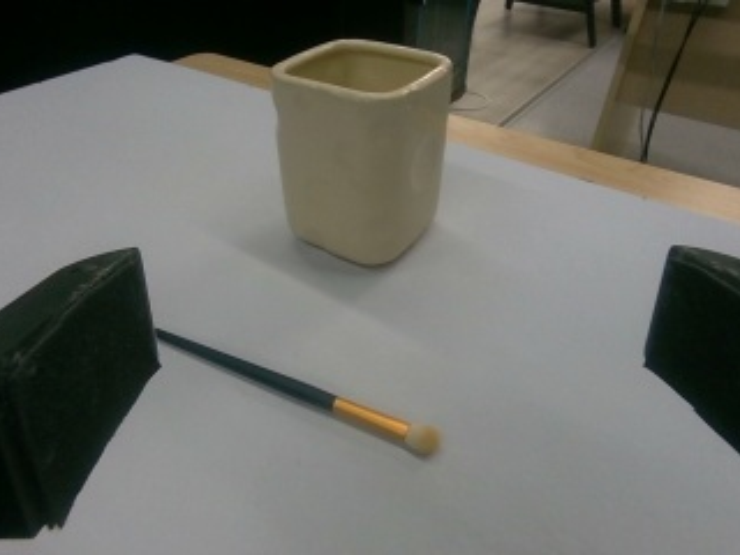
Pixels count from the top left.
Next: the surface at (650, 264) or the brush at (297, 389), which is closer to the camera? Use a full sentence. Comparing how far the surface at (650, 264) and the brush at (297, 389) are from the camera, the nearer is the brush at (297, 389).
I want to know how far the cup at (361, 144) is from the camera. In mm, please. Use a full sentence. The cup at (361, 144) has a depth from the camera of 251mm.
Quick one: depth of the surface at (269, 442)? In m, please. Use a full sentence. The surface at (269, 442) has a depth from the camera of 0.219m.
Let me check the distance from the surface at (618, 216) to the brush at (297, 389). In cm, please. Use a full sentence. The distance of the surface at (618, 216) from the brush at (297, 389) is about 25.8cm.
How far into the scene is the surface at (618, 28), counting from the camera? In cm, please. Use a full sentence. The distance from the camera to the surface at (618, 28) is 327.4cm.
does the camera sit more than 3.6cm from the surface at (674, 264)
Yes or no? yes
